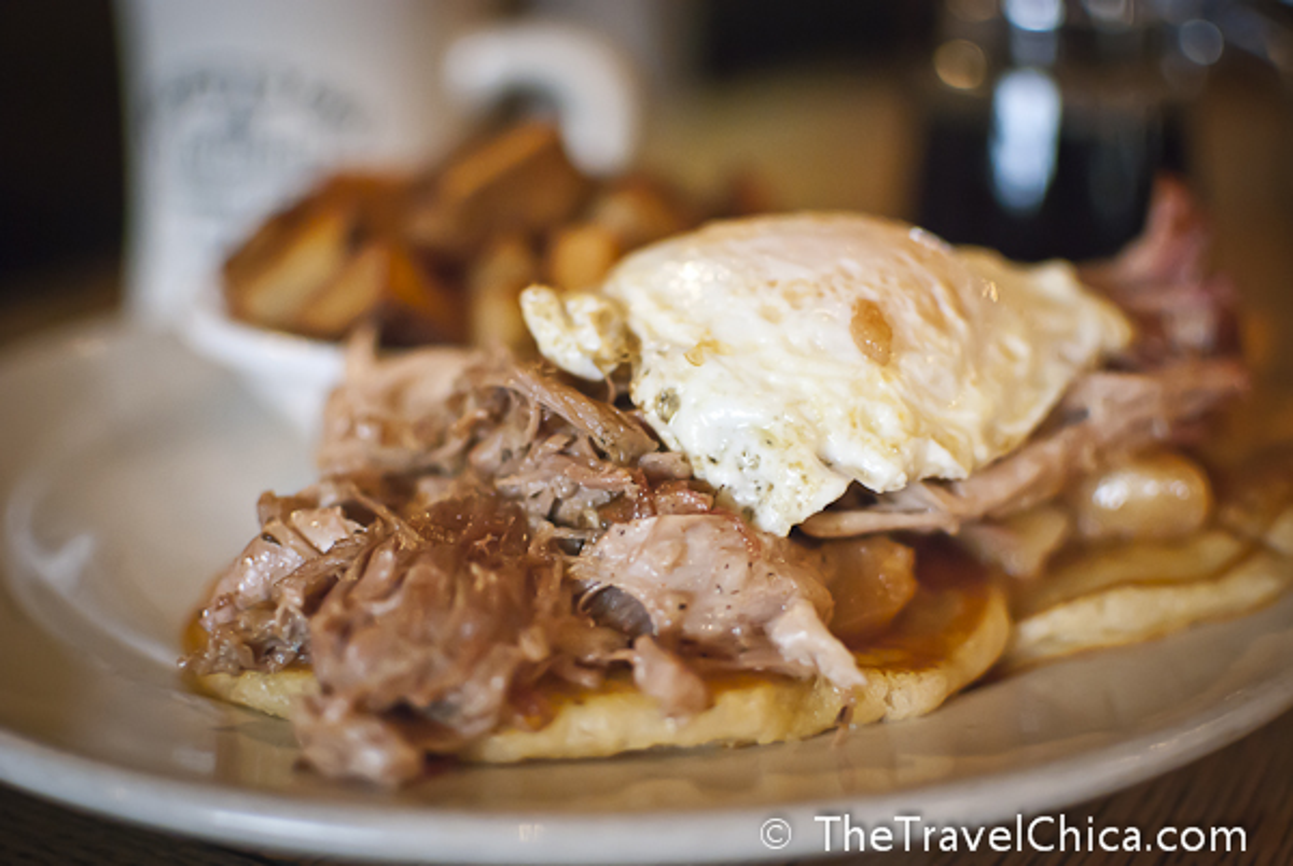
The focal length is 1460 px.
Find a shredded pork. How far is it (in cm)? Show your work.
Location: (623, 539)
Edge pixels: (192, 660), (1244, 375)
Size in pixels = sqrt((1244 - 192)^2 + (660 - 375)^2) = 1090 px
True size: about 14.2 cm
Depth = focal length * true size / size in pixels = 1460 * 14.2 / 1090 = 19.0 cm
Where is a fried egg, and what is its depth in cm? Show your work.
Location: (828, 352)
Edge pixels: (539, 347), (1121, 347)
Size in pixels = 1121 - 539 = 582 px
True size: about 8.2 cm
Depth = focal length * true size / size in pixels = 1460 * 8.2 / 582 = 20.6 cm
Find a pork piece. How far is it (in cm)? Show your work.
Location: (1054, 449)
Edge pixels: (813, 535), (1240, 367)
Size in pixels = sqrt((1240 - 813)^2 + (535 - 367)^2) = 459 px
True size: about 7.0 cm
Depth = focal length * true size / size in pixels = 1460 * 7.0 / 459 = 22.3 cm
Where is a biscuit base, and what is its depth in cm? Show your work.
Location: (742, 705)
Edge pixels: (212, 692), (1000, 653)
Size in pixels = sqrt((1000 - 212)^2 + (692 - 653)^2) = 789 px
True size: about 10.1 cm
Depth = focal length * true size / size in pixels = 1460 * 10.1 / 789 = 18.7 cm
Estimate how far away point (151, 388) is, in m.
0.312
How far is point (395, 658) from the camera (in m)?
0.172
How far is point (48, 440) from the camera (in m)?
0.283
